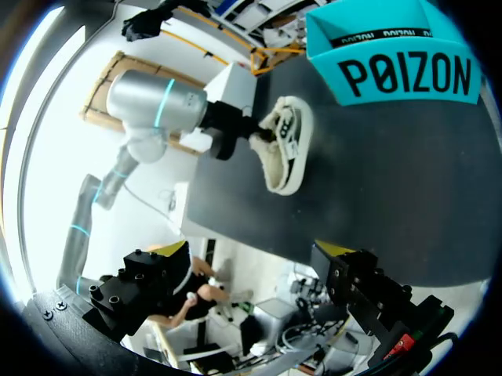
[request] Ignore everything else; how wide is the shoe at x=283, y=156?
[a] 138 mm
[b] 94 mm
[reply] [a] 138 mm
[request] Guess how far the shoe at x=283, y=156 is from the lens.
[a] 660 mm
[b] 333 mm
[reply] [b] 333 mm
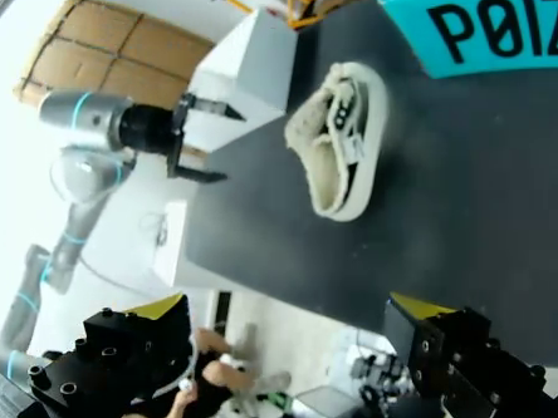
[request] Guess how far the shoe at x=333, y=133 is from the lens.
[a] 551 mm
[b] 317 mm
[reply] [b] 317 mm
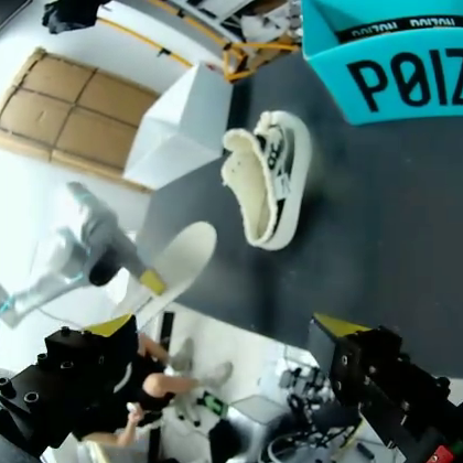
[request] Guess how far the shoe at x=266, y=168 is from the lens.
[a] 616 mm
[b] 438 mm
[c] 312 mm
[d] 865 mm
[reply] [c] 312 mm
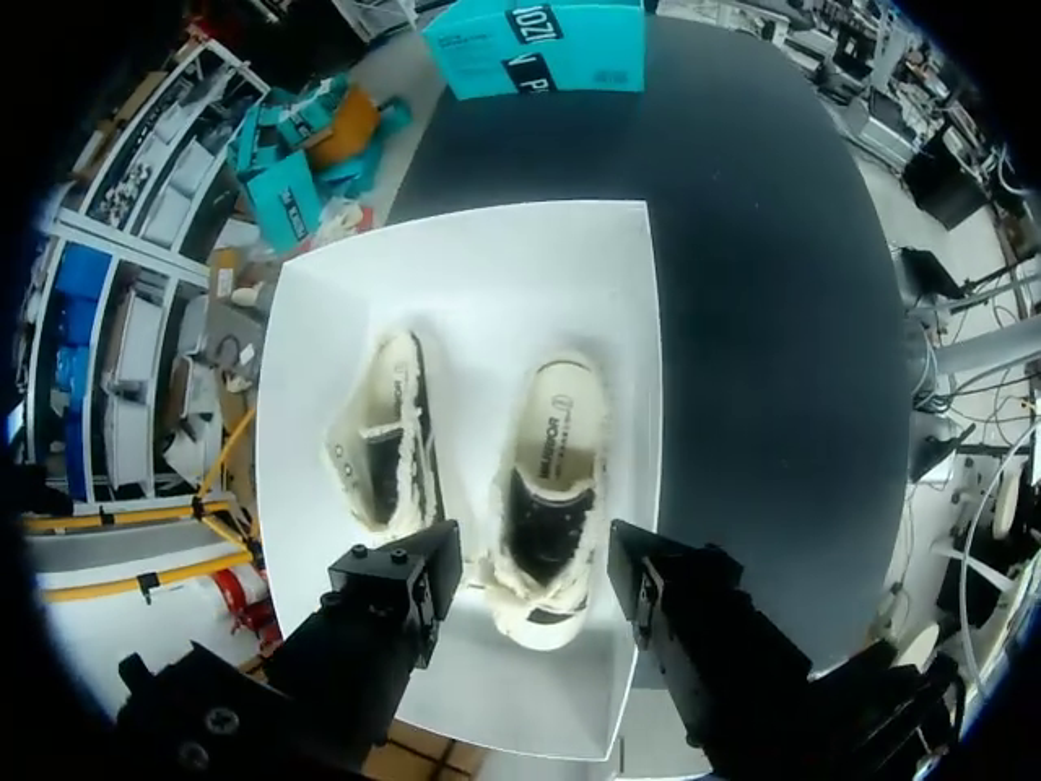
[request] Guess how far the shoe at x=547, y=492 is from the lens.
[a] 444 mm
[b] 223 mm
[reply] [b] 223 mm
